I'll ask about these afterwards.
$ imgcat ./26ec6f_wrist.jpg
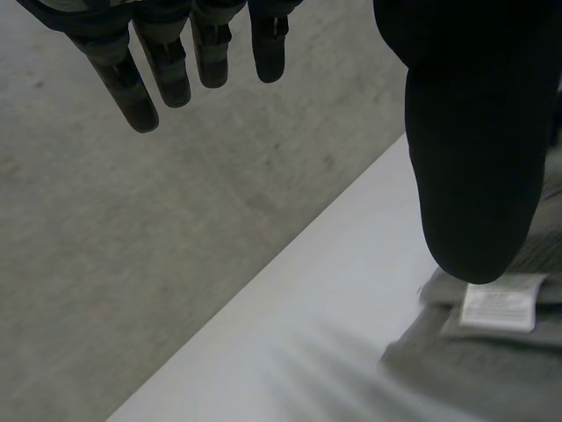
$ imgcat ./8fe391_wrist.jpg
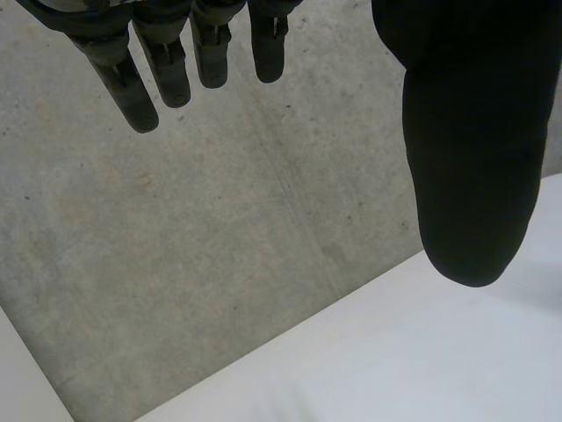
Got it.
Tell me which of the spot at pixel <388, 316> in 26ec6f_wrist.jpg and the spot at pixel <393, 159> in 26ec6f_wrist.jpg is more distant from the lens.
the spot at pixel <393, 159> in 26ec6f_wrist.jpg

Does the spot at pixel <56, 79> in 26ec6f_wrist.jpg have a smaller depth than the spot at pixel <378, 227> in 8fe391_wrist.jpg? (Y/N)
Y

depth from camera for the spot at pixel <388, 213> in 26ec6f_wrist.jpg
0.500 m

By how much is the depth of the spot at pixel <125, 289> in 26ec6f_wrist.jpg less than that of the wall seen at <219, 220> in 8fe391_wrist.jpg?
0.106 m

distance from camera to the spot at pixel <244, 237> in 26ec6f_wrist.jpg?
0.674 m

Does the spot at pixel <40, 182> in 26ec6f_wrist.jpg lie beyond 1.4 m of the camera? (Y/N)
N

